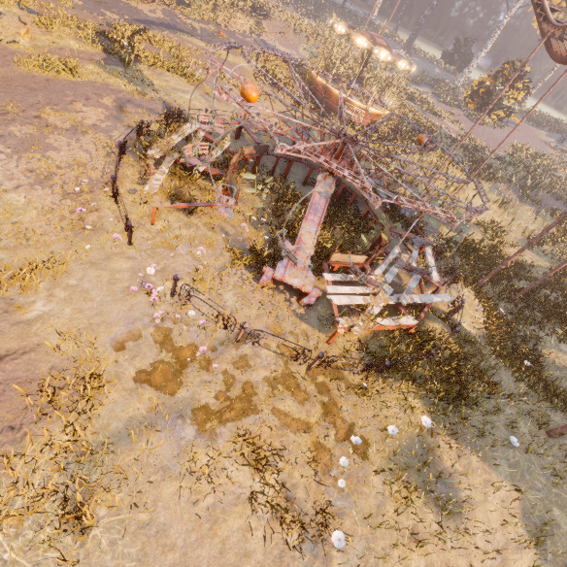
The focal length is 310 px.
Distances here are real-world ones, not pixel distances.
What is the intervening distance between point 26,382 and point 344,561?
6483 mm

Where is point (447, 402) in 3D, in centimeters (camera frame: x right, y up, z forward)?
(438, -320, 832)

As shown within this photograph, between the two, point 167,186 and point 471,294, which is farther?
point 471,294

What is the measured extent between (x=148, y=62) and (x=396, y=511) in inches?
872

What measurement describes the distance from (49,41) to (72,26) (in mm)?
2596

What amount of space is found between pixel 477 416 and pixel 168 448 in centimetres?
777

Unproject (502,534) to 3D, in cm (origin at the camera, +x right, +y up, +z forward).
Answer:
(475, -546, 674)

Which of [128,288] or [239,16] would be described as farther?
[239,16]

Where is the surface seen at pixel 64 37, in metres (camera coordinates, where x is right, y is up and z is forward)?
(-10.71, 12.01, 15.21)

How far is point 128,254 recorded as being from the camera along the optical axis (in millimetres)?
8132

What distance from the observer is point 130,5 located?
25077 millimetres

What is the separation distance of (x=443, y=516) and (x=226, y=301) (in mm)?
6878

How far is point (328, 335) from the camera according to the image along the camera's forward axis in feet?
29.7

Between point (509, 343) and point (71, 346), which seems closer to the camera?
point (71, 346)

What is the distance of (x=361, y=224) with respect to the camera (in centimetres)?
1403

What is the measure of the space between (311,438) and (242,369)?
2.15 metres

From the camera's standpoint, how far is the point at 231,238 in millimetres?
10200

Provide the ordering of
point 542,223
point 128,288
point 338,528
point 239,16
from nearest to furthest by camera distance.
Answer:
1. point 338,528
2. point 128,288
3. point 542,223
4. point 239,16

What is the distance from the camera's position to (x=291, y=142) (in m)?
18.2

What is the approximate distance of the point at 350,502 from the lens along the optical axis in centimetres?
628

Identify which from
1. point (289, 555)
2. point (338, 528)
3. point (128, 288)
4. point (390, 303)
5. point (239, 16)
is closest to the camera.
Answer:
point (289, 555)

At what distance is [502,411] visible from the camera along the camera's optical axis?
28.6 feet

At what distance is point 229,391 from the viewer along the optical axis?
679 centimetres
